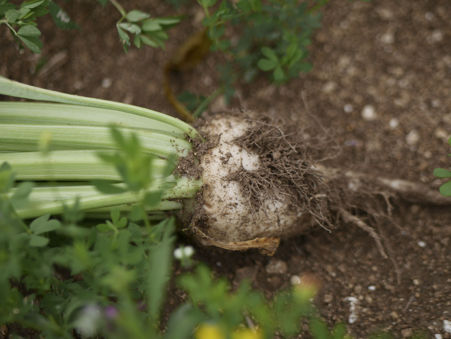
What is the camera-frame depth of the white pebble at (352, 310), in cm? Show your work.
Edge pixels: (348, 296), (354, 322)
True span across the line of sight: about 2.1 cm
Span in pixels = sqrt((354 - 348)^2 + (322 - 296)^2) = 27 px
Focal length: about 800 px
Depth = focal length * true span / span in pixels = 800 * 2.1 / 27 = 62.2 cm
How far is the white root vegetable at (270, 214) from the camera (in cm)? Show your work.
Edge pixels: (234, 116), (234, 250)
True span across the line of sight: about 10.6 cm
Span in pixels = 250 - 116 = 134 px
Depth = focal length * true span / span in pixels = 800 * 10.6 / 134 = 63.3 cm
